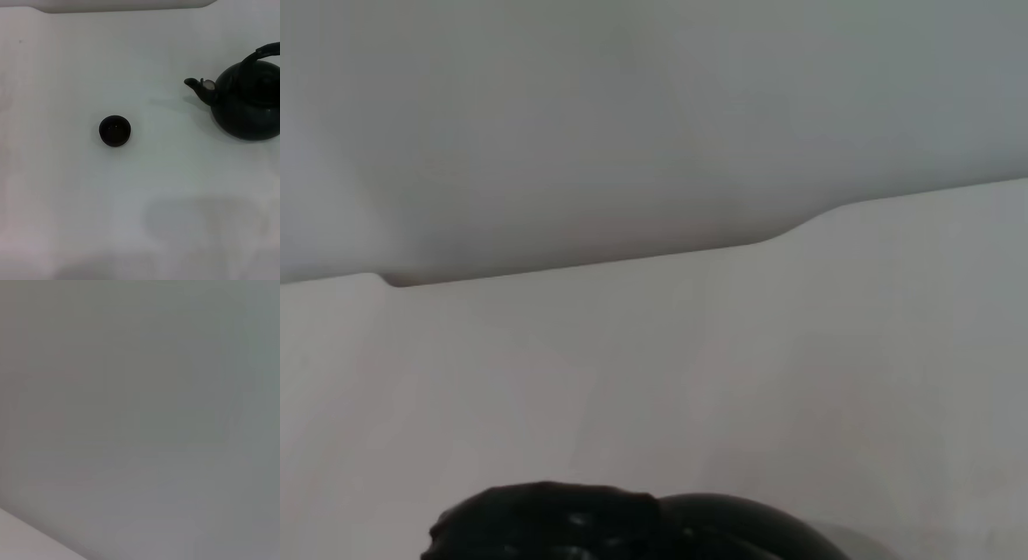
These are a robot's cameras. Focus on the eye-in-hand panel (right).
<question>Straight-line distance, the pale wall at <632, 117> to the spot at pixel <664, 328>?</question>
<answer>Roughly 5.2 inches</answer>
<question>Is the spot at pixel <958, 112> nearer to the camera than the spot at pixel <305, 96>, or the other way round?</question>
<answer>The spot at pixel <958, 112></answer>
<question>Estimate the camera's range to the pale wall at <632, 117>.</question>
<answer>Roughly 17.2 inches</answer>
<question>Say how far the spot at pixel <958, 112> is from the spot at pixel <940, 211>.</question>
<answer>Roughly 2.1 inches</answer>
